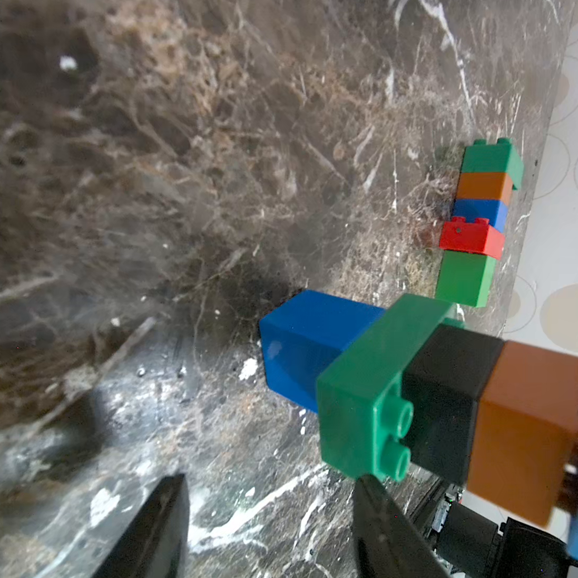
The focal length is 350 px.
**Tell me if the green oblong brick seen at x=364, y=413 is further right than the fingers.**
yes

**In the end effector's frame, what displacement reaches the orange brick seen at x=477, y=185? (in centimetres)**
right by 16.4, up by 3.5, forward by 21.9

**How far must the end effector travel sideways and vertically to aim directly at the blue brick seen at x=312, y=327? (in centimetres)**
right by 1.6, up by 1.9

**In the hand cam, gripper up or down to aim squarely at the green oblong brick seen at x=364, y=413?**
up

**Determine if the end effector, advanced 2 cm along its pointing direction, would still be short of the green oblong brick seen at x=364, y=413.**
no

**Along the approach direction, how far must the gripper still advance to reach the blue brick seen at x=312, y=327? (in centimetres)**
4.9

